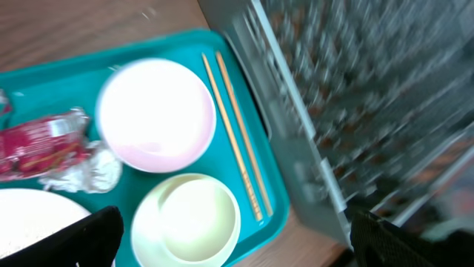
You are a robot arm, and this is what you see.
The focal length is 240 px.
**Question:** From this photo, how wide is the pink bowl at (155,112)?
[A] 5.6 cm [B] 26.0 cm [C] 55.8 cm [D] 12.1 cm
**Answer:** [D] 12.1 cm

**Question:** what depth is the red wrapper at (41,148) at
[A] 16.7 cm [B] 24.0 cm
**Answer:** [B] 24.0 cm

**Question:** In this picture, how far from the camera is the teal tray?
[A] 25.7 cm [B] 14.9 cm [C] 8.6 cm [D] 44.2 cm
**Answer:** [A] 25.7 cm

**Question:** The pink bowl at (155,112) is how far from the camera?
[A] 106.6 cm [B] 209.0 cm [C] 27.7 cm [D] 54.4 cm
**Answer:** [C] 27.7 cm

